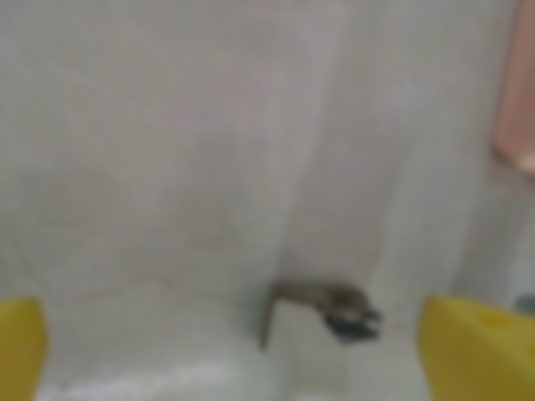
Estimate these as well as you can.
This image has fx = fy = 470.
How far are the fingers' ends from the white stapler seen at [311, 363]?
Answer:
Roughly 5.3cm
